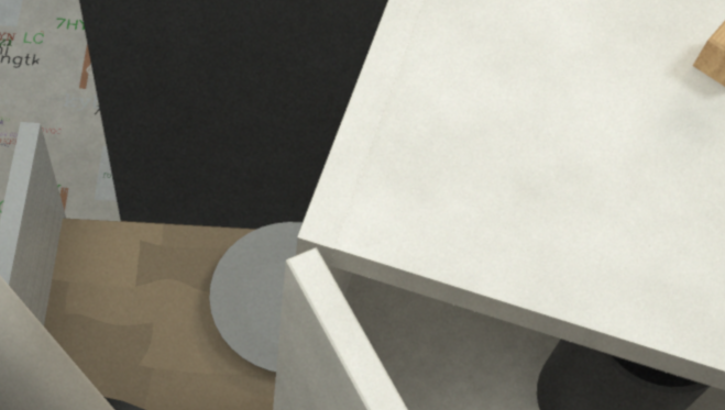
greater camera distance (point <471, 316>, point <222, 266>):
point <222, 266>
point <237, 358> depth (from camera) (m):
1.161
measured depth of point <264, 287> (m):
1.204
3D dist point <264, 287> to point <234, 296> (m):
0.036
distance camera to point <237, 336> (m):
1.156
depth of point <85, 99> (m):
2.091
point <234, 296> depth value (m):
1.188
